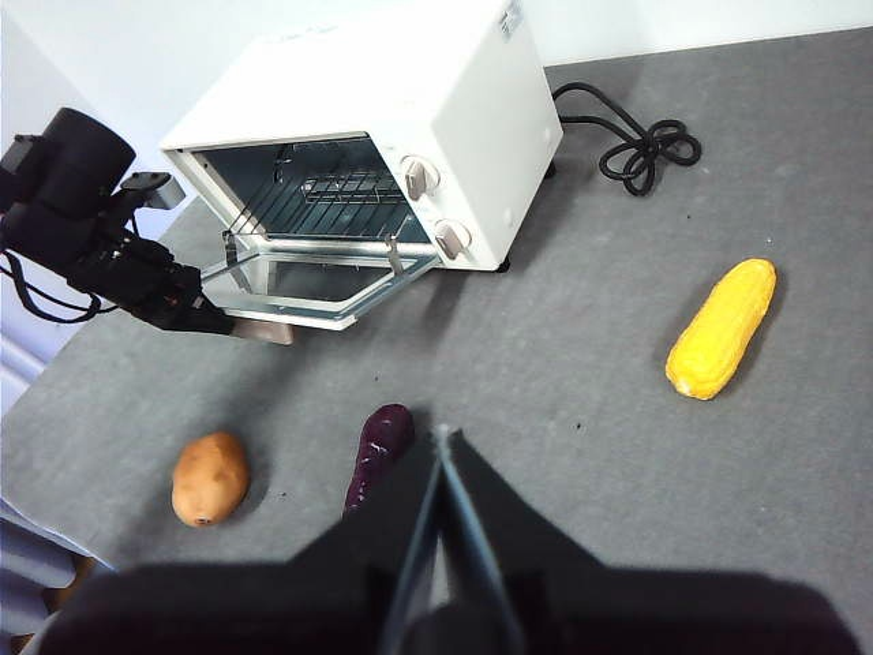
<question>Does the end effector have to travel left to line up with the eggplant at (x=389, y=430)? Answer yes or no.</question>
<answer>Yes.</answer>
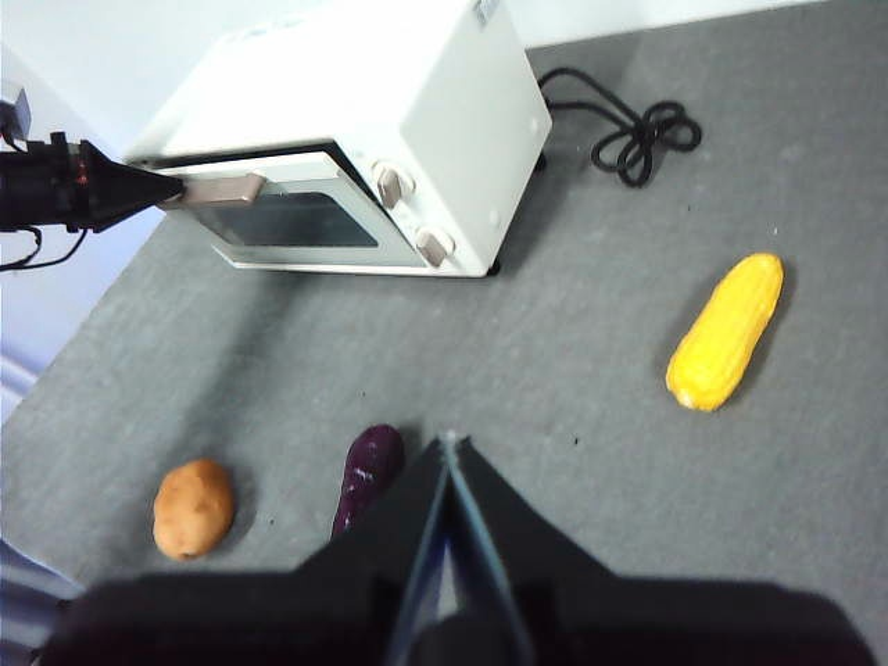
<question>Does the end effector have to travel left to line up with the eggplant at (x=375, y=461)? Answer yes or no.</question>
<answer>Yes.</answer>
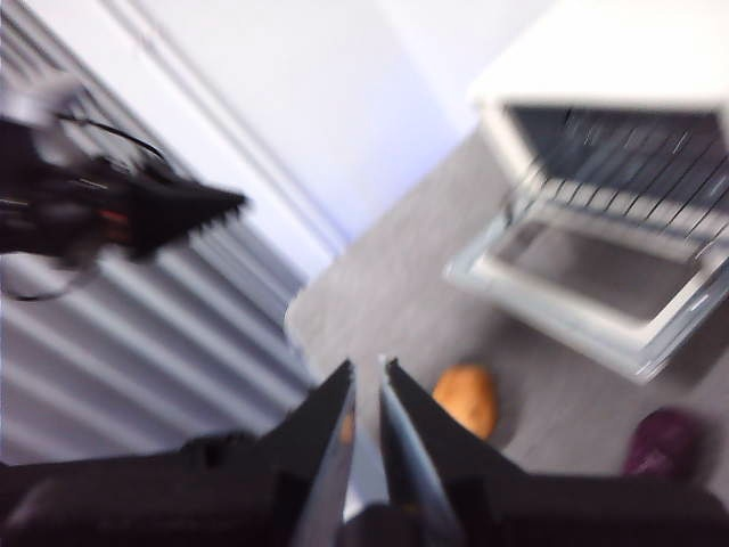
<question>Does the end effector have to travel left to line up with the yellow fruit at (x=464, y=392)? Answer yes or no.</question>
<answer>No.</answer>
